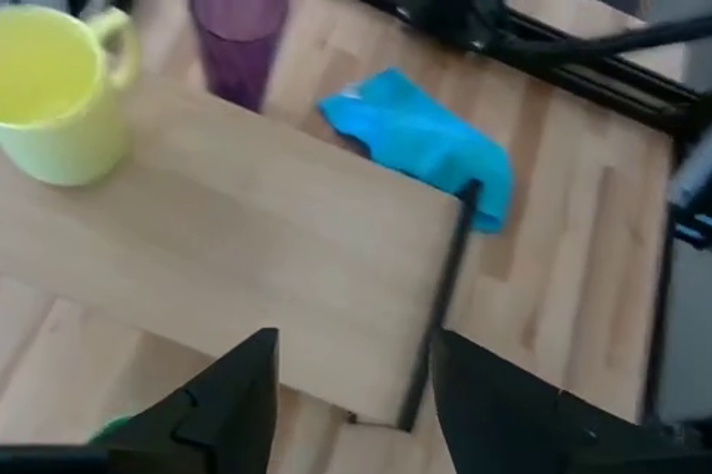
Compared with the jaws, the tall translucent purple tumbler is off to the left.
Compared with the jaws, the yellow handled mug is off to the left.
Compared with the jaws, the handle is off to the left.
